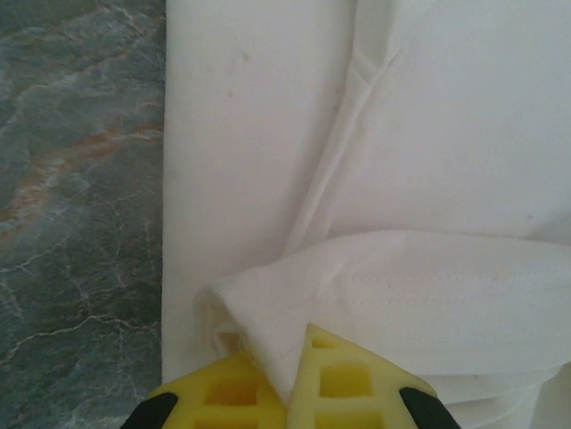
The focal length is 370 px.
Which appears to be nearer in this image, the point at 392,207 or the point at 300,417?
the point at 300,417

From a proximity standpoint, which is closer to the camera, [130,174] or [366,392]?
[366,392]

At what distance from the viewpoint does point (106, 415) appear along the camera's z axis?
10.4 cm

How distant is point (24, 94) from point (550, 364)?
17.7 centimetres

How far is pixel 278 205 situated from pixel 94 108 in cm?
5.5

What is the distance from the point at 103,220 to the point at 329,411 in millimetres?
74

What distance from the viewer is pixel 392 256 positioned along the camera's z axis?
0.113m

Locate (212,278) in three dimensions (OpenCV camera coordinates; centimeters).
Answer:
(-2.1, 1.8, 10.5)

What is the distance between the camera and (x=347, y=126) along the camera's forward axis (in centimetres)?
11.1

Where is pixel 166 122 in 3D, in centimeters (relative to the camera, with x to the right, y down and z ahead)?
(-3.2, -2.5, 9.8)

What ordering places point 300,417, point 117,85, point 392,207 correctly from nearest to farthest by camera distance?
point 300,417
point 117,85
point 392,207

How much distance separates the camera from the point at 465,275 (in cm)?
12.0

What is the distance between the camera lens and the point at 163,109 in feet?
0.321

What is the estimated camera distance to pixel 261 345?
76 millimetres

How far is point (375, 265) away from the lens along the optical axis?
110 mm

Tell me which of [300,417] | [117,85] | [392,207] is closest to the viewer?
[300,417]

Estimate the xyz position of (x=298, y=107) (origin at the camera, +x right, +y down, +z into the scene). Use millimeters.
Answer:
(4, -31, 107)

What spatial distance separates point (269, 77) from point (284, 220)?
4.1 centimetres

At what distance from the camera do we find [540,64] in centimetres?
13.6

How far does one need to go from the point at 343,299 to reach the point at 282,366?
0.113ft

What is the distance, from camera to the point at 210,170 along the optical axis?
0.335 feet

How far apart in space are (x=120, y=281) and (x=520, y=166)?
0.473 ft

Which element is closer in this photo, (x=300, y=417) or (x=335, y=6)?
(x=300, y=417)
